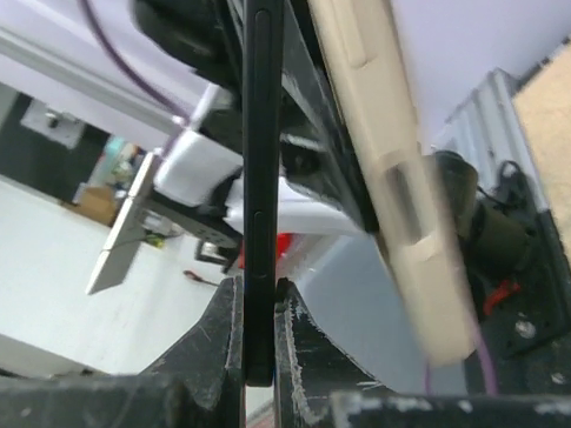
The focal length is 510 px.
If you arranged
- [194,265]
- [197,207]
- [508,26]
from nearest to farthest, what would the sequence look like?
[197,207] < [508,26] < [194,265]

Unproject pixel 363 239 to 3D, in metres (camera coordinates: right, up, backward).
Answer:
(0.125, -0.042, -0.841)

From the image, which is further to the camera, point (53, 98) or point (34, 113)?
point (34, 113)

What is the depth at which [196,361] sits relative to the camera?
84mm

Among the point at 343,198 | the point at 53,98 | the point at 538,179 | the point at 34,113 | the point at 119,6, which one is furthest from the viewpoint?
the point at 34,113

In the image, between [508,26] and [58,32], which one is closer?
[508,26]

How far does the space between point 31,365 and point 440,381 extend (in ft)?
8.344

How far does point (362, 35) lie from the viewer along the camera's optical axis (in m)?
0.143

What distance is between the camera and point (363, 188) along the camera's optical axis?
0.584ft

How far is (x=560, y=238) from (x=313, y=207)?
224mm

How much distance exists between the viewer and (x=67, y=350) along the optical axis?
2498 mm

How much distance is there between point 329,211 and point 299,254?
2.104 ft

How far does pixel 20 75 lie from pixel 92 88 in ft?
0.846

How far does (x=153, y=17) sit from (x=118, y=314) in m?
2.693

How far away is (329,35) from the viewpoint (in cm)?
14.5

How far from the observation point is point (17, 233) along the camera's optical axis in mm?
2764

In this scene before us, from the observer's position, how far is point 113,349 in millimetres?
2618

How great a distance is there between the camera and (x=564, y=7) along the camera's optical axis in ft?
1.997

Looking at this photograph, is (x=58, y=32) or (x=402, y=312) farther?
(x=58, y=32)

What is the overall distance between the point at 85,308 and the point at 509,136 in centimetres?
255.1

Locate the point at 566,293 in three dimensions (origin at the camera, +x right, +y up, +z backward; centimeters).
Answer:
(23.0, -6.6, -42.4)

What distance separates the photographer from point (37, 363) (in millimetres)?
2504

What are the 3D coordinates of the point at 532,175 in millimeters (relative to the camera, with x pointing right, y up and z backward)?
(251, 39, -529)
